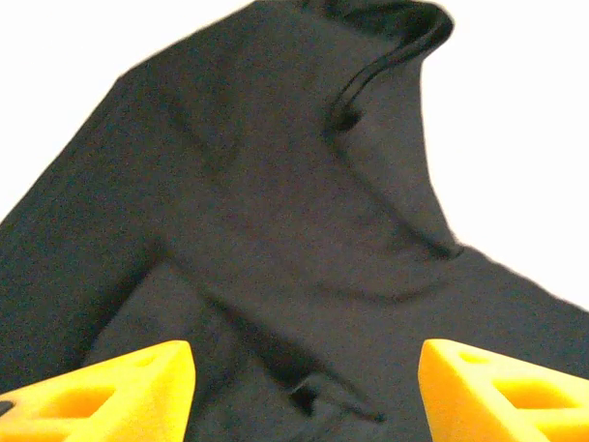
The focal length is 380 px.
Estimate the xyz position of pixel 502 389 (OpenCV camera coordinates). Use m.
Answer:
(0.039, 0.031, 0.070)

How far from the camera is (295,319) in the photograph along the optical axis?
21.6cm

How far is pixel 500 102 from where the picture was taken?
322 mm

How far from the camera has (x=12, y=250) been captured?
15.7 cm

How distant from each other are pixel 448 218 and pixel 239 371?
186 mm

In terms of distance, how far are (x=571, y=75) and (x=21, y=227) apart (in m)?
0.48

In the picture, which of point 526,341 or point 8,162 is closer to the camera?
point 8,162

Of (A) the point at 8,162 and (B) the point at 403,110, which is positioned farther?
(B) the point at 403,110

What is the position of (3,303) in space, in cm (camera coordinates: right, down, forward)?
(-11.8, 3.3, 15.4)

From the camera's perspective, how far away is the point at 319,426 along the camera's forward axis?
21.8cm

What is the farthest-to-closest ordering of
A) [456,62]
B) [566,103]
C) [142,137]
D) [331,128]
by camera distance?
[566,103]
[456,62]
[331,128]
[142,137]

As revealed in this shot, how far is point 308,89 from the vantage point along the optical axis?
23.0 cm

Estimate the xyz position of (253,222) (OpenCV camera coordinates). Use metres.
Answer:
(-0.022, 0.001, 0.209)

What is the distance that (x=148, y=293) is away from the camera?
0.18 m

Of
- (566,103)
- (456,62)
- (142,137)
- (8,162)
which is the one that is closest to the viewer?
(8,162)

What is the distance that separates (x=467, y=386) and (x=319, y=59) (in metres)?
0.21

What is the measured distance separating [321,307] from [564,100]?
1.118 feet

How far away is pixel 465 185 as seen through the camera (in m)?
0.29

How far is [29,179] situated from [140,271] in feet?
0.20

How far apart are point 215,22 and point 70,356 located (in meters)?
0.18

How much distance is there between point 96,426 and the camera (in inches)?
2.28

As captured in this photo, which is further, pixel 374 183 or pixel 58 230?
pixel 374 183

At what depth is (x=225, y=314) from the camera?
19.6 cm
